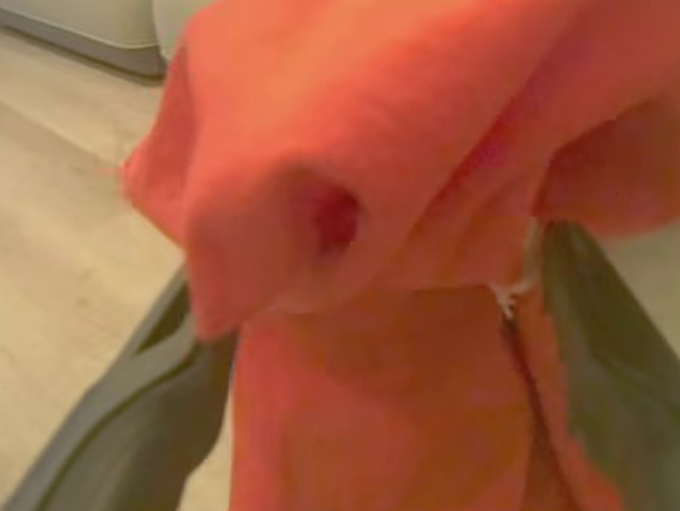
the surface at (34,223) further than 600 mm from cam Yes
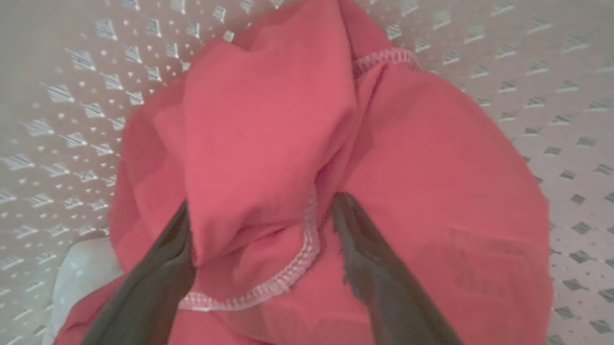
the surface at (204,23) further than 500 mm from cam No
